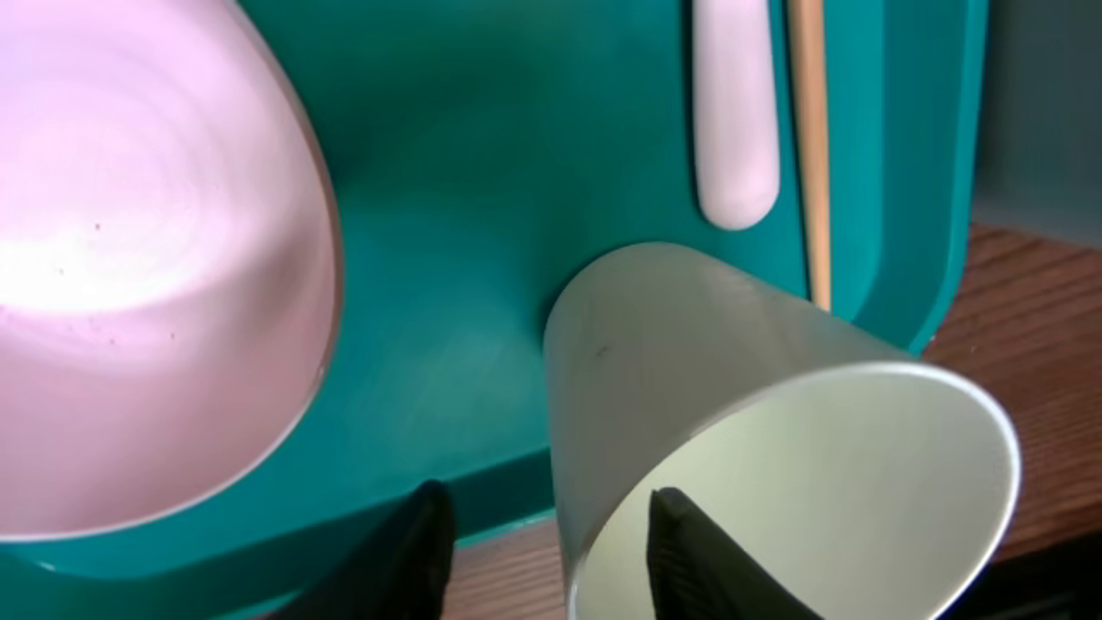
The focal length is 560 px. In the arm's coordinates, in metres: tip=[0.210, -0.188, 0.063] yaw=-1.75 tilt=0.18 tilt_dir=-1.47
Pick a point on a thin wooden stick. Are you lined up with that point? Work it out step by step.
Thin wooden stick: pixel (813, 100)
Going straight down, the gripper lands at: (547, 509)
Offset right in the picture ~ 0.079 m
Offset up in the picture ~ 0.063 m
Picture right, in the arm's axes = (cos(yaw), sin(yaw)) = (cos(-1.75), sin(-1.75)) = (-0.178, -0.984)
Picture up, in the arm's axes = (-sin(yaw), cos(yaw)) = (0.984, -0.178)
Move = offset right * picture right + offset up * picture up = 0.079 * (-0.178, -0.984) + 0.063 * (0.984, -0.178) = (0.048, -0.089) m
Goal = tip + move = (0.210, -0.188) + (0.048, -0.089) = (0.258, -0.277) m
Length of the move = sqrt(0.048**2 + (-0.089)**2) = 0.101 m
Lined up (within 0.02 m)? 0.101 >= 0.02, so no
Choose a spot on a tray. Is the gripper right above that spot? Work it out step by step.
Tray: pixel (495, 105)
Going straight down, the gripper lands at: (547, 509)
Offset right in the picture ~ -0.002 m
Offset up in the picture ~ 0.062 m
Picture right, in the arm's axes = (cos(yaw), sin(yaw)) = (cos(-1.75), sin(-1.75)) = (-0.178, -0.984)
Picture up, in the arm's axes = (-sin(yaw), cos(yaw)) = (0.984, -0.178)
Move = offset right * picture right + offset up * picture up = -0.002 * (-0.178, -0.984) + 0.062 * (0.984, -0.178) = (0.061, -0.009) m
Goal = tip + move = (0.210, -0.188) + (0.061, -0.009) = (0.271, -0.197) m
Length of the move = sqrt(0.061**2 + (-0.009)**2) = 0.062 m
Lined up (within 0.02 m)? 0.062 >= 0.02, so no
